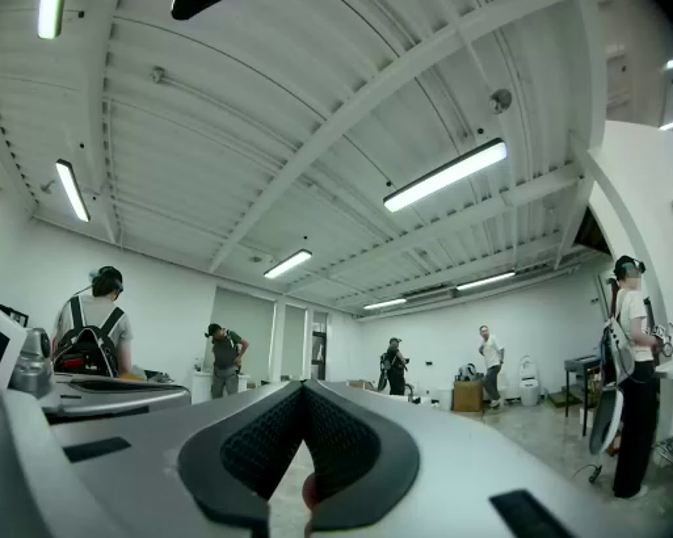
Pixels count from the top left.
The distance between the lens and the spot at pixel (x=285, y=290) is 464.8 centimetres.
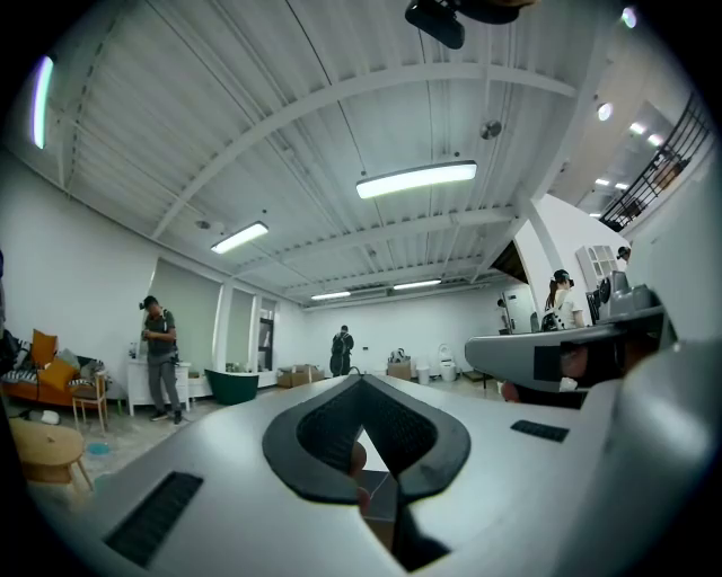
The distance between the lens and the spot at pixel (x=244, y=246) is 277.8 centimetres.
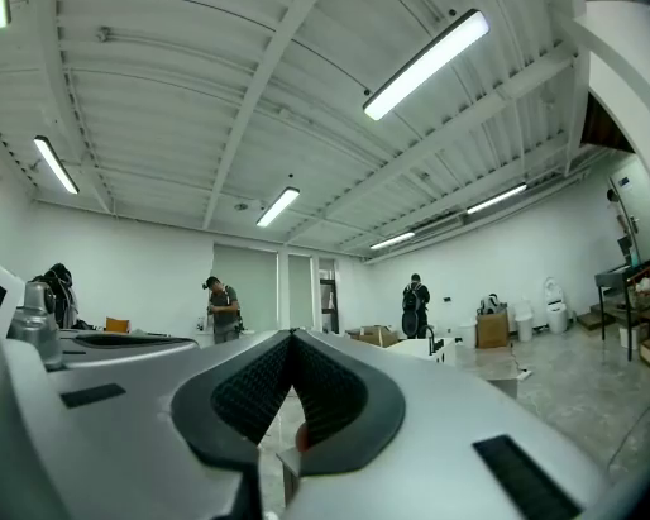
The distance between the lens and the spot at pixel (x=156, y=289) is 263.1 centimetres.
